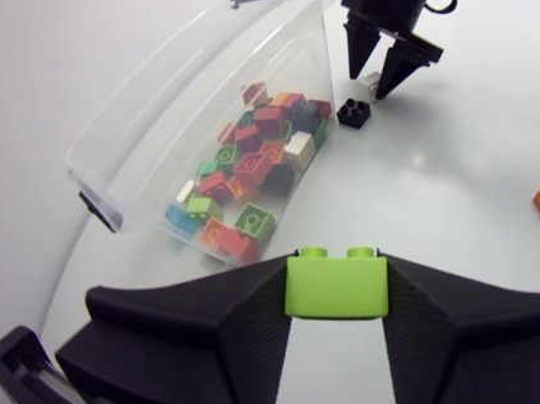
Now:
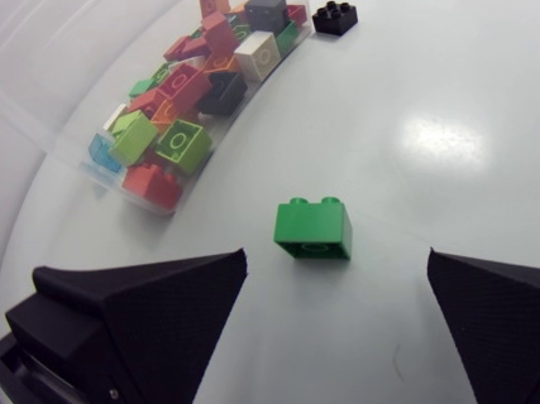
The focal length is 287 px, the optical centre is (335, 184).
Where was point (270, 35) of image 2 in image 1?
[309, 137]
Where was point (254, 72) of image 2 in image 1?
[299, 164]
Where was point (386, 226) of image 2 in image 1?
hidden
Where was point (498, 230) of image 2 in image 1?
[465, 272]
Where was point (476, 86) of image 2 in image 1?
[456, 170]
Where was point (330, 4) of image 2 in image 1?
[350, 102]
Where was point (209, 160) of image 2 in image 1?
[273, 232]
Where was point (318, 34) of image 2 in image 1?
[341, 126]
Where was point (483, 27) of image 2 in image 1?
[467, 110]
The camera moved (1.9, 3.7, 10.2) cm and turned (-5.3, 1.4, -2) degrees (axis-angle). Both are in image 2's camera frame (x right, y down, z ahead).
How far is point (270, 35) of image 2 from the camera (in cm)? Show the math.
Same point in image 1: (309, 137)
Lens distortion: too large to triangulate
Depth by eye ~ 20.6 cm
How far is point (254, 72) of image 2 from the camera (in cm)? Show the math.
Same point in image 1: (299, 164)
Lens distortion: too large to triangulate
Depth by eye ~ 20.9 cm
